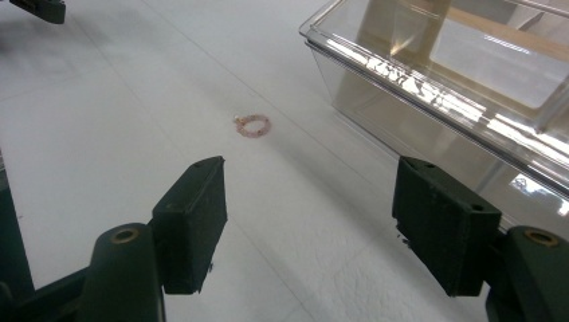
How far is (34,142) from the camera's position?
9.18 inches

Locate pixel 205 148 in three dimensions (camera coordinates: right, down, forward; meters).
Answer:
(-0.062, -0.010, 0.233)

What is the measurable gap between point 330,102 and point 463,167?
0.129 metres

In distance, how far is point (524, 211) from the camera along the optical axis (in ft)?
0.536

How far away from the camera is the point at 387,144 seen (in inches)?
9.22

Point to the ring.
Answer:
(252,125)

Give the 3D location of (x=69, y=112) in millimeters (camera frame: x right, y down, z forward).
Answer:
(-193, -44, 260)

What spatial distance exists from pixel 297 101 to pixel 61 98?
22.1cm

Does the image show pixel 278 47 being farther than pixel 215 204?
Yes

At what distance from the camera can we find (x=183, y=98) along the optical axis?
0.275 meters

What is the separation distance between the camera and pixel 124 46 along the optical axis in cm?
33.6

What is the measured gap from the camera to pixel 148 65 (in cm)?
31.2

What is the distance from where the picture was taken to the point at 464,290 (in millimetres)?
73

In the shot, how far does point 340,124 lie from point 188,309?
0.587 feet

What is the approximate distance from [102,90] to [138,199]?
0.146 meters

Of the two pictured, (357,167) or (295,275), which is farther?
(357,167)

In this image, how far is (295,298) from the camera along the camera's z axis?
0.161 m

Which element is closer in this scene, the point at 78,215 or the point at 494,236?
the point at 494,236
